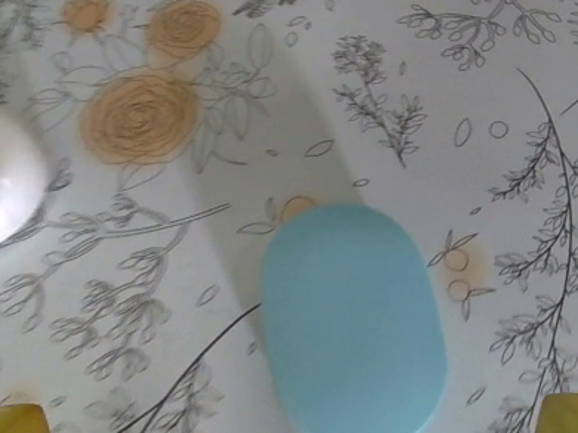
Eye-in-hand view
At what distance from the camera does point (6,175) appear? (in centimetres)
16.0
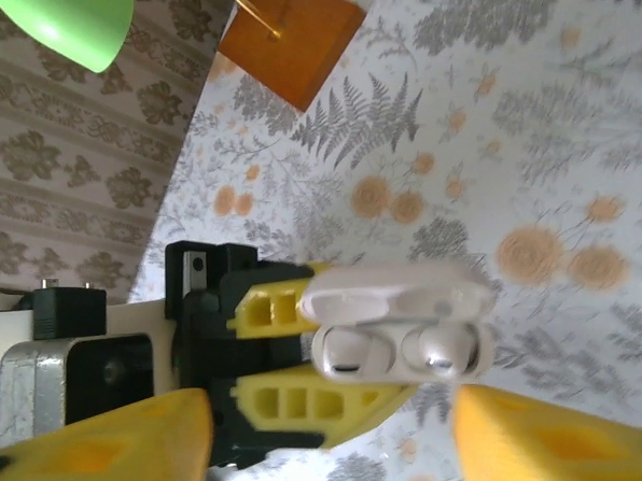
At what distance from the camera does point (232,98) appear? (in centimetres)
56.6
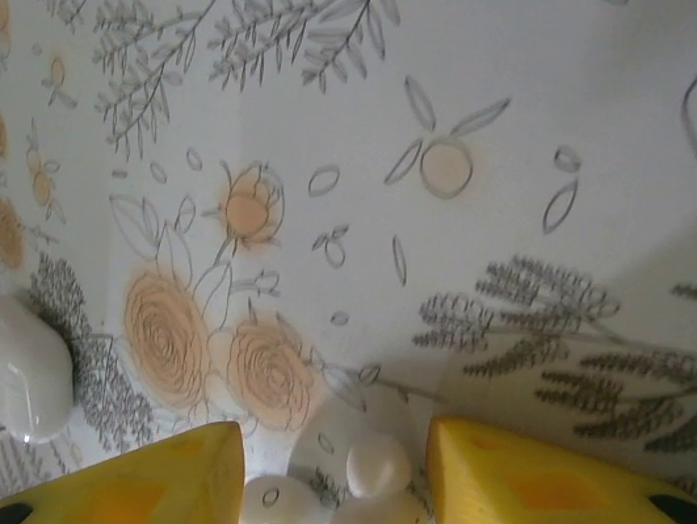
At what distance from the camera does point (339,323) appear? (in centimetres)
10.4
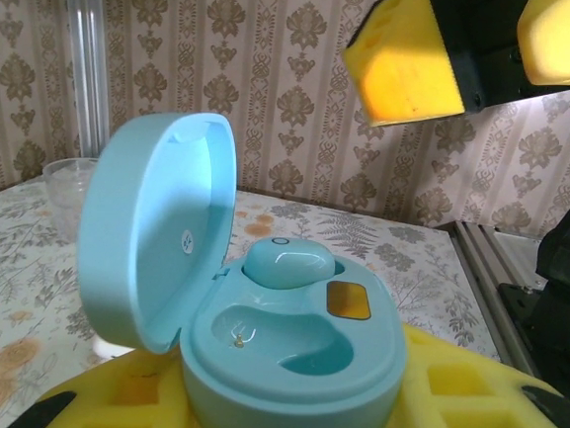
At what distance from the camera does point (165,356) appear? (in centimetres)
7.3
